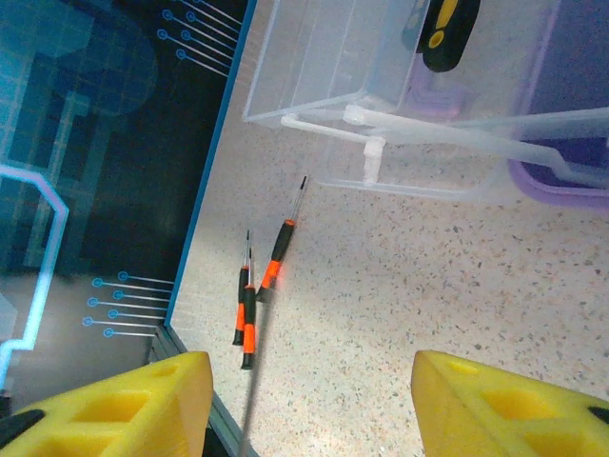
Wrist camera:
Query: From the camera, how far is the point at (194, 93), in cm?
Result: About 71.4 cm
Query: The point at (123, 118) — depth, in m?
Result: About 0.654 m
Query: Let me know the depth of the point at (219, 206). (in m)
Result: About 0.602 m
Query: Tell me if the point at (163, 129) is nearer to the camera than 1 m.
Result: Yes
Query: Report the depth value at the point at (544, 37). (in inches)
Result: About 5.8 in
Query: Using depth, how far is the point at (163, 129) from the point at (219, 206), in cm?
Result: About 21.6 cm
